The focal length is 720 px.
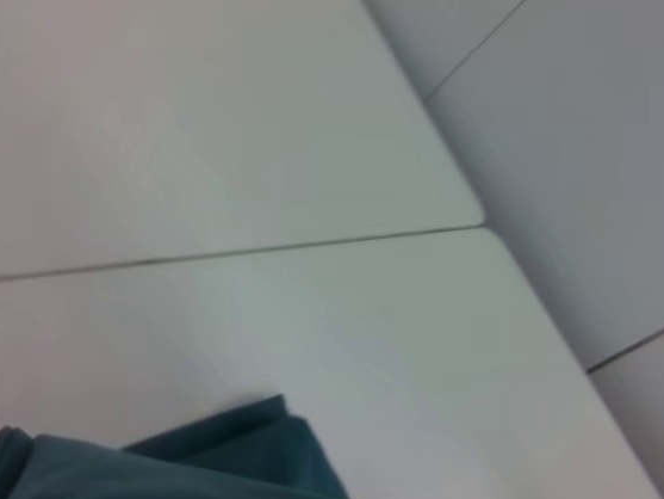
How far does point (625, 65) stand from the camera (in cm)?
75.1

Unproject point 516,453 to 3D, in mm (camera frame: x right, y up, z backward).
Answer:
(164, -181, -651)

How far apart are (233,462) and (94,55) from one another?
35.1cm

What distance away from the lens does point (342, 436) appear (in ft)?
1.760

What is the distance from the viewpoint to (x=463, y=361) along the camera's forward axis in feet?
2.221

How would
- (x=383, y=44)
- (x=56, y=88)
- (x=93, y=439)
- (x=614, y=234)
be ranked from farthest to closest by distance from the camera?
(x=383, y=44), (x=614, y=234), (x=56, y=88), (x=93, y=439)

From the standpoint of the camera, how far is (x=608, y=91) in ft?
2.511

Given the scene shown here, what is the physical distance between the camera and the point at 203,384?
48.6 cm

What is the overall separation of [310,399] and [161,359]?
0.120 meters

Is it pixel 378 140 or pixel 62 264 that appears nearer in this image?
pixel 62 264

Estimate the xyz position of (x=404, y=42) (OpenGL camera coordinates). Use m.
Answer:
(0.091, 0.260, -0.925)

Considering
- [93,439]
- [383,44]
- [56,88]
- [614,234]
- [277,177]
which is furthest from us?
[383,44]

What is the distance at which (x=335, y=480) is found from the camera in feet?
1.650

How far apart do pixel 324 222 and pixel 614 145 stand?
0.326 m

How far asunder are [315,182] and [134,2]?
231mm

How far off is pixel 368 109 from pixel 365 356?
336mm

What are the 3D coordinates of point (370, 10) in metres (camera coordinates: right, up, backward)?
(0.049, 0.311, -0.958)

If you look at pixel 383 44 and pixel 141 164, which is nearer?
pixel 141 164

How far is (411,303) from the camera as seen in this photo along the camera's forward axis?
2.224ft

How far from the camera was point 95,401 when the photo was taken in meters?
0.433

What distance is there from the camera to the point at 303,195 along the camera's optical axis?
0.667m

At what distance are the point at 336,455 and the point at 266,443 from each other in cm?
6.5
